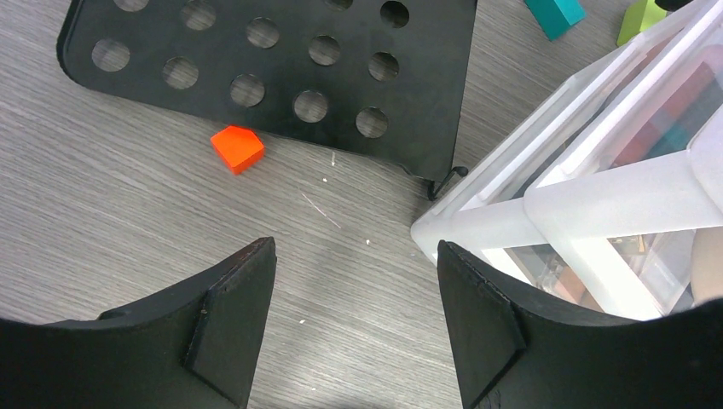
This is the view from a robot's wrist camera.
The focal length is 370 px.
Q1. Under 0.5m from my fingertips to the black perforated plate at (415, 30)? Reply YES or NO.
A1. YES

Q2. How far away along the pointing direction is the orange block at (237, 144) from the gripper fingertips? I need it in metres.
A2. About 0.10m.

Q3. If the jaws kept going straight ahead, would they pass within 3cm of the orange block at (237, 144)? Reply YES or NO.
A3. NO

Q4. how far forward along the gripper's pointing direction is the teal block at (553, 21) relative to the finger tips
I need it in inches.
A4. Still 10in.

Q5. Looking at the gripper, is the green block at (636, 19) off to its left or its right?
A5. It's right for the green block at (636, 19).

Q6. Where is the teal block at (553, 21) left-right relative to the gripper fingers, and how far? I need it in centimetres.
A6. That's 18cm to the right.

